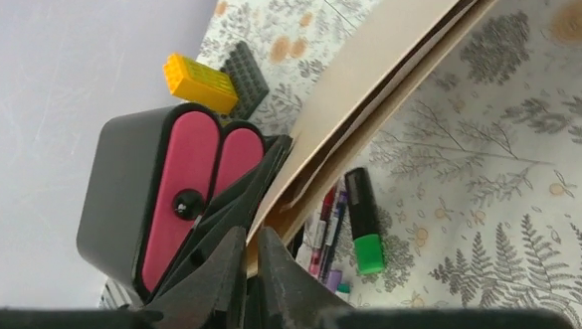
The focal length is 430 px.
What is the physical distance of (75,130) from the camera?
2.460ft

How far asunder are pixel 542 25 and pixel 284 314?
1.218 feet

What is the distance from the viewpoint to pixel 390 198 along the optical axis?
42.0 centimetres

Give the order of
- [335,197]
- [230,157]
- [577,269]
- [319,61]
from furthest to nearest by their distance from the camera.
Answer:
[319,61]
[335,197]
[230,157]
[577,269]

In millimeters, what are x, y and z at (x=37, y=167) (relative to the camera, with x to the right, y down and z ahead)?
(-453, 5, 728)

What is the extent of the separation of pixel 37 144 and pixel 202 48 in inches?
13.41

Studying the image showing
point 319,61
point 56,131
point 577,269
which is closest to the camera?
point 577,269

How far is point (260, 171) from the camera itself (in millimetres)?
237

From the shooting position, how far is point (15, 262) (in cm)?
75.0

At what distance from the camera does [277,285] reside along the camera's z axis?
8.8 centimetres

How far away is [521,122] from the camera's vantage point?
35.1cm

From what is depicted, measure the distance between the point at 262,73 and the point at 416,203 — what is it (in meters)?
0.323

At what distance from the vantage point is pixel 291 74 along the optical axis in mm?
577

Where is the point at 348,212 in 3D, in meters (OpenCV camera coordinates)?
(0.059, 0.050, 0.452)

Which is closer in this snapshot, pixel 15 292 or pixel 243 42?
pixel 243 42

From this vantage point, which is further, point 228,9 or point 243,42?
point 228,9

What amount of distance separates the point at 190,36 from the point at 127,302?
523 millimetres

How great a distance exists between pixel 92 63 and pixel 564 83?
27.26 inches

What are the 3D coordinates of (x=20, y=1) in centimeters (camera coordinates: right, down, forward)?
(-42.6, -25.7, 64.7)

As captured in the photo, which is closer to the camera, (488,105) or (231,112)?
(488,105)

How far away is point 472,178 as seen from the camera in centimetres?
36.8

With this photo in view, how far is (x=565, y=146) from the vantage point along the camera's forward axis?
0.324m

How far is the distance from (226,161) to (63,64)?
0.455 m
